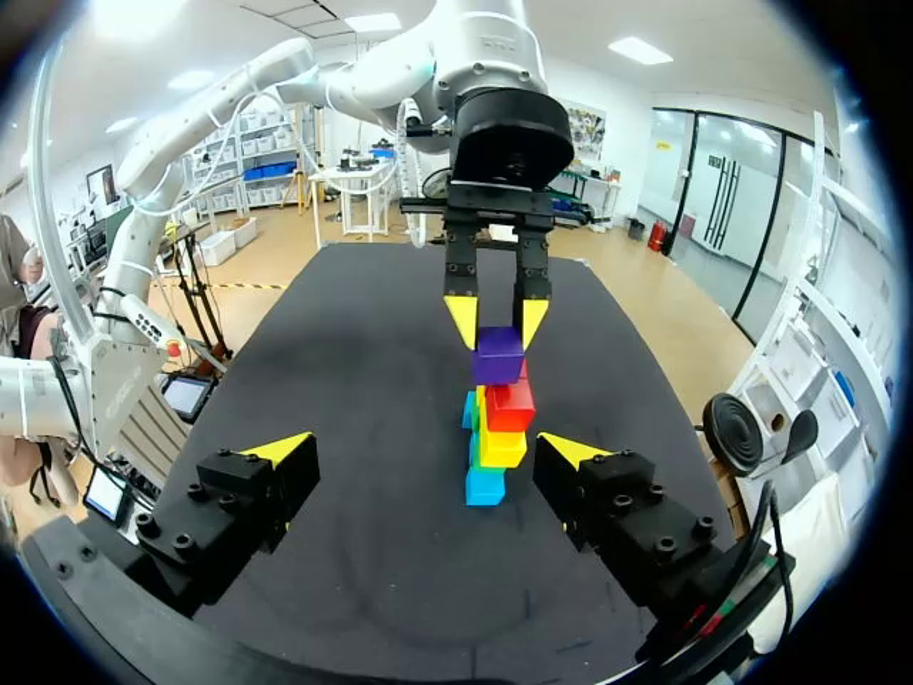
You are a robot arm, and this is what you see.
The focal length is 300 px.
To pick up the purple cube at (x=500, y=350), how wide is it across? [mm] 33 mm wide.
what is distance of the purple cube at (x=500, y=350) to the camera
[mm] Maybe 195 mm.
